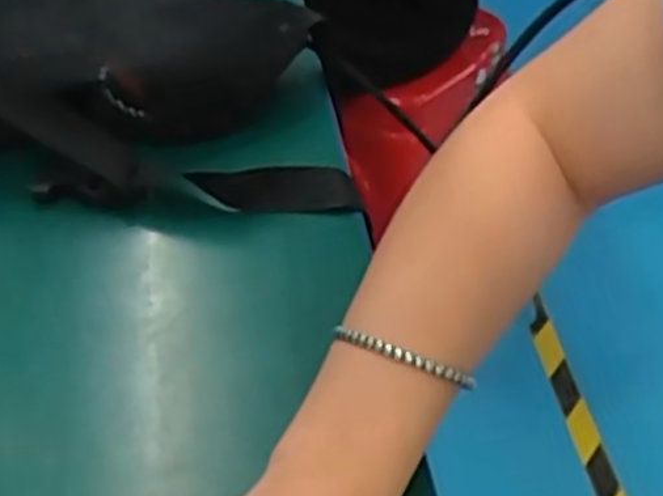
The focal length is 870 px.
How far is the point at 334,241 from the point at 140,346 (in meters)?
0.12

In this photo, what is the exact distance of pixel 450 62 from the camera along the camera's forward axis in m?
1.06

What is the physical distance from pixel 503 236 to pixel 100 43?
238mm

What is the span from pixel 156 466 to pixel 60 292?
0.378 ft

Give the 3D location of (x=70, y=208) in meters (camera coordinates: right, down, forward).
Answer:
(-0.139, -0.021, 0.453)

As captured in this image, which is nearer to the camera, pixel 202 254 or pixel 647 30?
pixel 647 30

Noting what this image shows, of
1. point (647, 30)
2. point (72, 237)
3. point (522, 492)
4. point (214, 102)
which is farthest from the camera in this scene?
point (522, 492)

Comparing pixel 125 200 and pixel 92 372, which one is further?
pixel 125 200

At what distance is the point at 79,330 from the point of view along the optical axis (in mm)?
403

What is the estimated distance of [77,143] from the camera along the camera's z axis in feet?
1.48

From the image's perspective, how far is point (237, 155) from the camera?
1.666 feet

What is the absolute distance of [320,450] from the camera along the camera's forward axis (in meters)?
0.32

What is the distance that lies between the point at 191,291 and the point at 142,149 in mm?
98

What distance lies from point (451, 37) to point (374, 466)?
0.80 m

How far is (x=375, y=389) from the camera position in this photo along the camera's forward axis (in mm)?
333

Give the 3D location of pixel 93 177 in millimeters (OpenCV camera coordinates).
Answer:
(-125, -37, 451)

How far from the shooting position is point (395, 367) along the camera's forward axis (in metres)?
0.34

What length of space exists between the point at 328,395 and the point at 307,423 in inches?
0.56

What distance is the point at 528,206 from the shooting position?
1.228ft

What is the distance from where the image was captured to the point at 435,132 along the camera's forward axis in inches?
40.93

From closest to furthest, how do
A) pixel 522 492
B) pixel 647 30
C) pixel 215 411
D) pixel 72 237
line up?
pixel 647 30 < pixel 215 411 < pixel 72 237 < pixel 522 492

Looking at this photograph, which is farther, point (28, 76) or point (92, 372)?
point (28, 76)

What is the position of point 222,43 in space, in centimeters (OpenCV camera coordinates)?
(-6.3, -11.5, 49.8)
